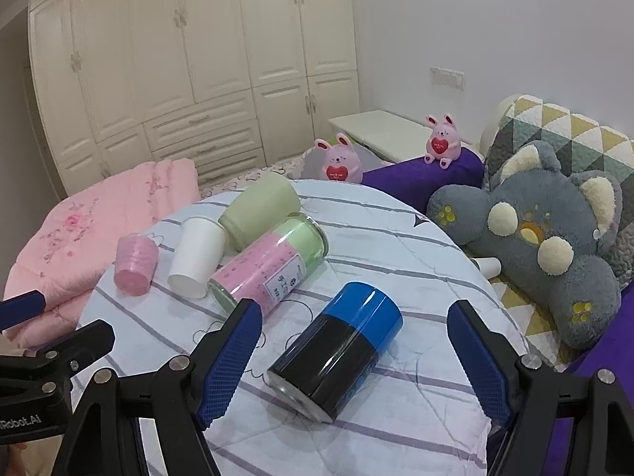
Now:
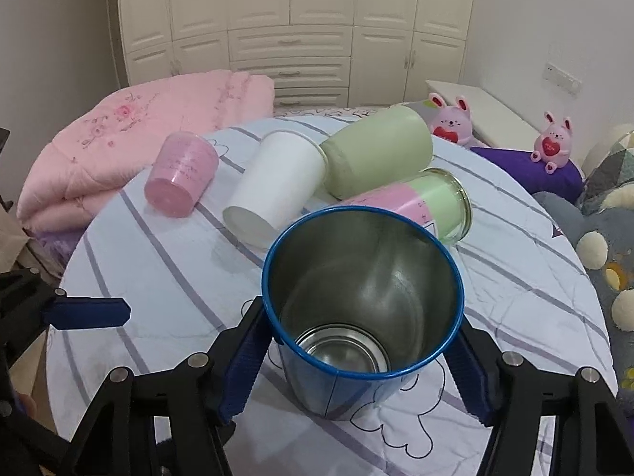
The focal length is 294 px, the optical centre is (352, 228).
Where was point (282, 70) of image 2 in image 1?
[199, 148]
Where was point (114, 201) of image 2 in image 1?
[92, 296]
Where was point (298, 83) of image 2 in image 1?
[217, 156]
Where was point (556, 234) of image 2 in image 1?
[418, 223]
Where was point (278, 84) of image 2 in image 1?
[199, 162]
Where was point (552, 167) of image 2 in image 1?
[446, 162]
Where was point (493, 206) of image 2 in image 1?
[358, 221]
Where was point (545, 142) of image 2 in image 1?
[434, 142]
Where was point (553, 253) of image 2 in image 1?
[414, 239]
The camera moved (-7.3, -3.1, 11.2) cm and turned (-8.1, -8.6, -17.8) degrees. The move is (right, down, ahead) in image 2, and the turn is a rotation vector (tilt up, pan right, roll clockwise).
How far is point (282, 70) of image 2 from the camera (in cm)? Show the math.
Match in image 1: (199, 148)
Lens distortion: too large to triangulate
Depth by eye ~ 165.0 cm
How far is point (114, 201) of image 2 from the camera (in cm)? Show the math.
Match in image 1: (92, 296)
Lens distortion: too large to triangulate
Depth by eye ~ 26.8 cm
